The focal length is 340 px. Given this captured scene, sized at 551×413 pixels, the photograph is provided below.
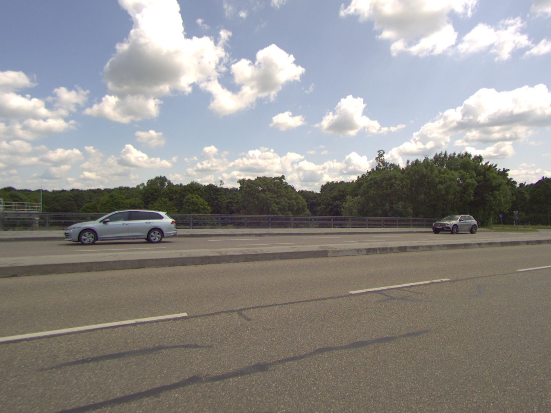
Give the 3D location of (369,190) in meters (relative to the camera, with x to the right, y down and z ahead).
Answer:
(10.92, -1.79, 39.80)

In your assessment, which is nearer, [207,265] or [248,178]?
[207,265]

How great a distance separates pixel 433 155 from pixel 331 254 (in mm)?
42918

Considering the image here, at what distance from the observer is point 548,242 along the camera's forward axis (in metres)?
16.1

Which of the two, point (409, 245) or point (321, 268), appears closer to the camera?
point (321, 268)

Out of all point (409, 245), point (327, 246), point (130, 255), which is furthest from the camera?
point (409, 245)

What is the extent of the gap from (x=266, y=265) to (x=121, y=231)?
918cm

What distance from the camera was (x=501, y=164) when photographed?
8019cm

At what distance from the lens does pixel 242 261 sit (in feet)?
26.9

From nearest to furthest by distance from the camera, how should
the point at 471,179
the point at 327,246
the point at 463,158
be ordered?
1. the point at 327,246
2. the point at 471,179
3. the point at 463,158

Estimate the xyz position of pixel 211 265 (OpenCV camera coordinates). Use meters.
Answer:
(-1.45, 1.30, 7.63)

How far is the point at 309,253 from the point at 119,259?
16.7 ft

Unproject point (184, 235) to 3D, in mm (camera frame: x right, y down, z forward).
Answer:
(-4268, 1326, 15722)

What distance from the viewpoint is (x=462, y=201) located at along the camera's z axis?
43582 millimetres

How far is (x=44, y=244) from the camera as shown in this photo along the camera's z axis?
12214 millimetres

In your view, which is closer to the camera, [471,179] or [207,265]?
[207,265]

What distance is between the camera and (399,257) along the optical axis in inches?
387

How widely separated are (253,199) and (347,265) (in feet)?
216

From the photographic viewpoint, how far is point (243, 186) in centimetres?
7541

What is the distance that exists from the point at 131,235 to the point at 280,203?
58.5 meters

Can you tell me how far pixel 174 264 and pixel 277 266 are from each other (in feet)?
7.69

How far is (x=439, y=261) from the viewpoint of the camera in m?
9.42

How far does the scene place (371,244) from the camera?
11.4 m
